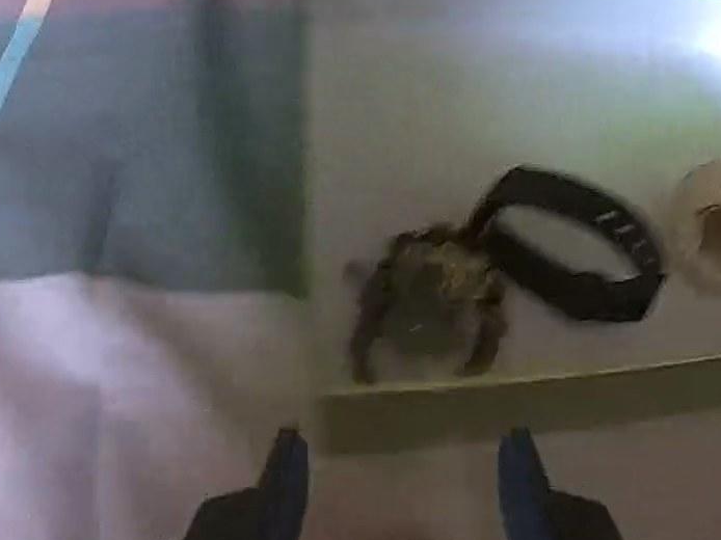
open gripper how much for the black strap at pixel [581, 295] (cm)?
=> 6.5 centimeters
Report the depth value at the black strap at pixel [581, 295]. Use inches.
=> 9.1 inches
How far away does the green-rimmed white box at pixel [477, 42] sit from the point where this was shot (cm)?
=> 29.3 centimeters
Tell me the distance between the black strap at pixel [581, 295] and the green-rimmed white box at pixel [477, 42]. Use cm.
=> 14.0 centimeters
